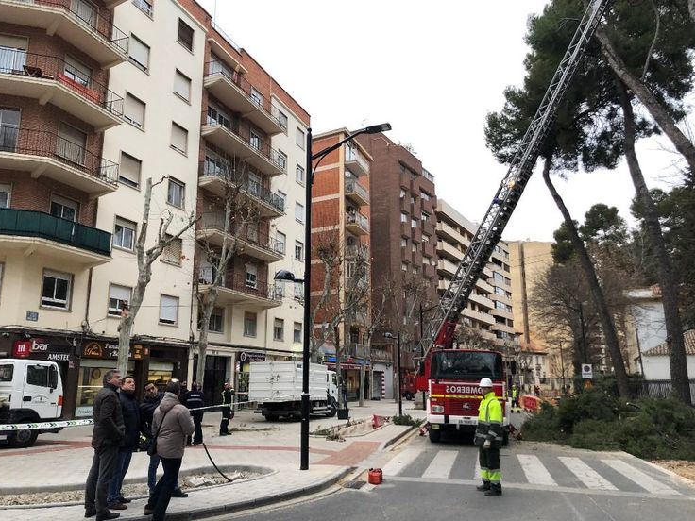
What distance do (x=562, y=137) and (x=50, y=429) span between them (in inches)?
884

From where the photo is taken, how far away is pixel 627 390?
2225cm

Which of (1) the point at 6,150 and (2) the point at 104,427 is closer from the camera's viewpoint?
(2) the point at 104,427

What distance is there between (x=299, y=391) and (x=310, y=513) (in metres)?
16.3

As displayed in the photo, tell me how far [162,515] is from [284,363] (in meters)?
16.9

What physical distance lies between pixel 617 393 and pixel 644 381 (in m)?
1.51

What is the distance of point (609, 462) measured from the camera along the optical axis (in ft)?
39.7

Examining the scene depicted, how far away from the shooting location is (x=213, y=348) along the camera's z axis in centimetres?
2921

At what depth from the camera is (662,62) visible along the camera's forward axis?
799 inches

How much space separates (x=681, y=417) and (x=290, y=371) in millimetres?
14417

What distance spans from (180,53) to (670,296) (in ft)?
83.1

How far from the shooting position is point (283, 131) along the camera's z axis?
119 feet

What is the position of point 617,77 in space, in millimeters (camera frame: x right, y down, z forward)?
(10770, -7299, 21346)

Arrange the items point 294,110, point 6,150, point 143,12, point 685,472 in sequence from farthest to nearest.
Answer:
point 294,110, point 143,12, point 6,150, point 685,472

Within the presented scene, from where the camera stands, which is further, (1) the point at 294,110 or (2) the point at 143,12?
(1) the point at 294,110

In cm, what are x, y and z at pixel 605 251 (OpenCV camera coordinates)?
(1937, -67, 4008)

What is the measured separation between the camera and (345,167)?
162ft

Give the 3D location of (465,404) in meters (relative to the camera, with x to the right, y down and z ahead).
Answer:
(3.23, 3.96, 14.73)

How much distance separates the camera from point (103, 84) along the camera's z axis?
23294 mm

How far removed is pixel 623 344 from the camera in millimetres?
48013

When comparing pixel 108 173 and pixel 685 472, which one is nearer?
pixel 685 472

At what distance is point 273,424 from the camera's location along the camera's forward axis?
22.1 m

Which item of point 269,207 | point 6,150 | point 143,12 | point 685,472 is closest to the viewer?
point 685,472
